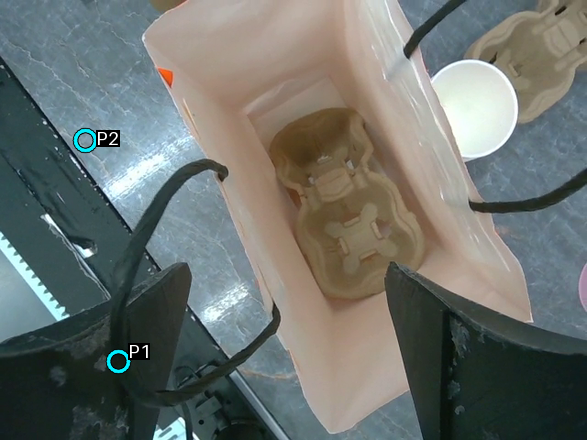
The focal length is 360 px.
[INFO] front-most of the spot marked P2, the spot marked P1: spot marked P1
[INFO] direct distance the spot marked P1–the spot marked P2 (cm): 39.7
